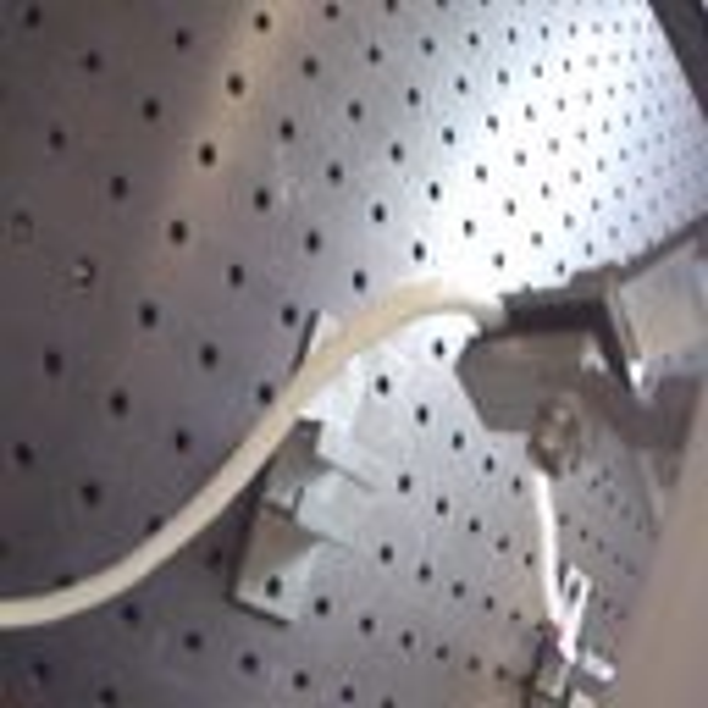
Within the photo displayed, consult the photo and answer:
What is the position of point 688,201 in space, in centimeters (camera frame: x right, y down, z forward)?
(28.2, -10.1, 43.9)

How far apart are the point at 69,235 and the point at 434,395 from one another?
160 mm

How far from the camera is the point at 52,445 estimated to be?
0.164 metres

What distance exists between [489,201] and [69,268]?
7.74 inches

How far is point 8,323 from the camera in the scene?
0.157 m

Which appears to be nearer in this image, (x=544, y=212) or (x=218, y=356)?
(x=218, y=356)

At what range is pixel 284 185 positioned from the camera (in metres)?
0.214

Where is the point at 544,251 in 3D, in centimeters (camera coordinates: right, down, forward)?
(10.2, -4.4, 30.7)

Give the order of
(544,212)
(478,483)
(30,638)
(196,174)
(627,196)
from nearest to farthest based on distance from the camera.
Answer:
(30,638) → (196,174) → (478,483) → (544,212) → (627,196)

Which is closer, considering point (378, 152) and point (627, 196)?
point (378, 152)

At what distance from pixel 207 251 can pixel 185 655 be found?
4.22 inches

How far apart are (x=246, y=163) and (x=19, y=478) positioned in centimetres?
11.4

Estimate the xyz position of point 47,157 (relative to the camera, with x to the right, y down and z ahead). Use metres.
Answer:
(-0.099, -0.048, 0.163)

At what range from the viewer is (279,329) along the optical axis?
21.3cm

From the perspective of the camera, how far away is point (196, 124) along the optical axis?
193mm

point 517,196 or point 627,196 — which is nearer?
point 517,196

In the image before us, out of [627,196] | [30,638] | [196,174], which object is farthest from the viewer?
[627,196]

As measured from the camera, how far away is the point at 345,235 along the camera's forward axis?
230mm

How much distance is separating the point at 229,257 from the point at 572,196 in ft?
0.713

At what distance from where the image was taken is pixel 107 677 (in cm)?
17.2

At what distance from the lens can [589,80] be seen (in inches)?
13.51

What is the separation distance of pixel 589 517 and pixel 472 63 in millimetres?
212

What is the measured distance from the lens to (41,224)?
0.533ft
